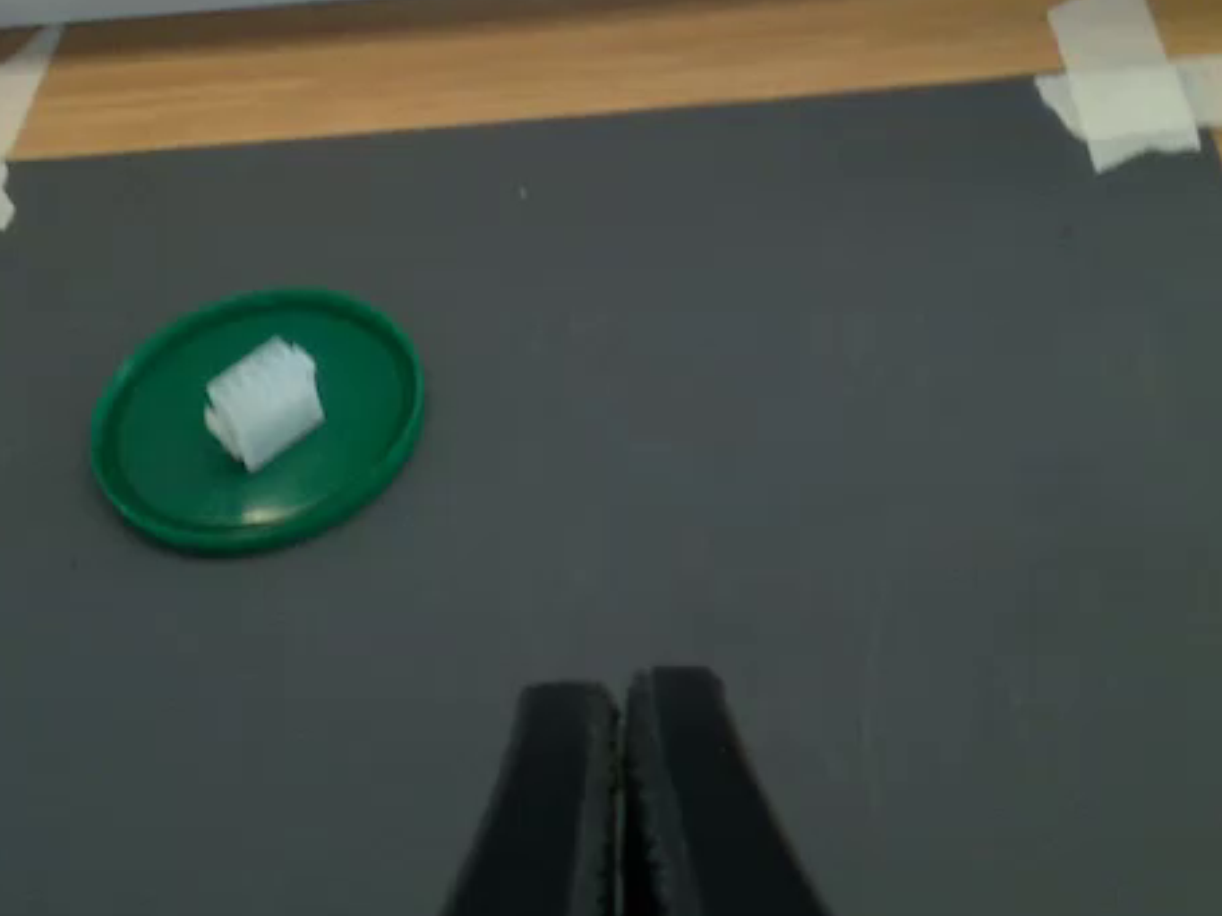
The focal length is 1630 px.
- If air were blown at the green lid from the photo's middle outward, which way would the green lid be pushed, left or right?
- Left.
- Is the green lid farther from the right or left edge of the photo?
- Right.
